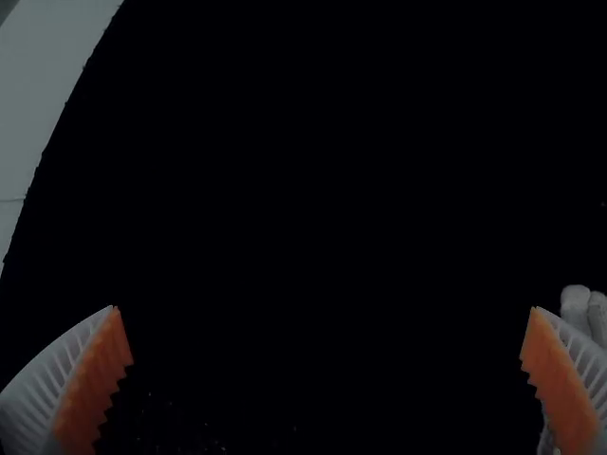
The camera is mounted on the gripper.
Weighing the spot at pixel (x=97, y=43) against the spot at pixel (x=552, y=408) for camera distance, the nearer is the spot at pixel (x=552, y=408).
The spot at pixel (x=54, y=106) is at a depth of 0.32 m.
The spot at pixel (x=27, y=181) has a depth from the camera of 0.29 m.
From the camera's viewpoint, the closer of the spot at pixel (x=76, y=339) and the spot at pixel (x=47, y=14) is the spot at pixel (x=76, y=339).
The camera is separated from the spot at pixel (x=47, y=52) by 0.36 m.
